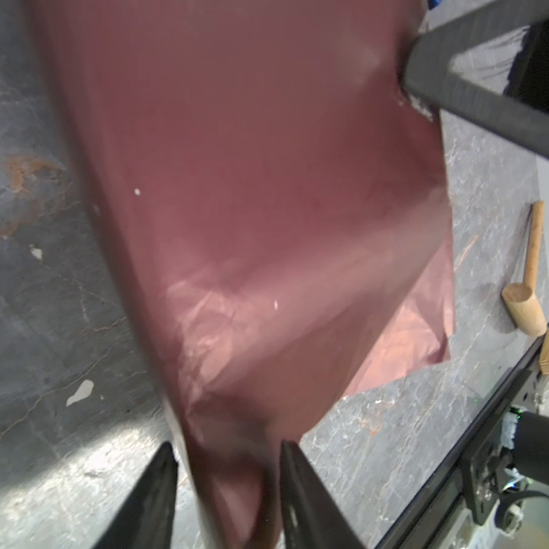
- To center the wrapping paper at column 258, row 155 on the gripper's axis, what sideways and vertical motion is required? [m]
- Right by 0.009 m and up by 0.077 m
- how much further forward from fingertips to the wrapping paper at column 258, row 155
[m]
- Roughly 0.037 m
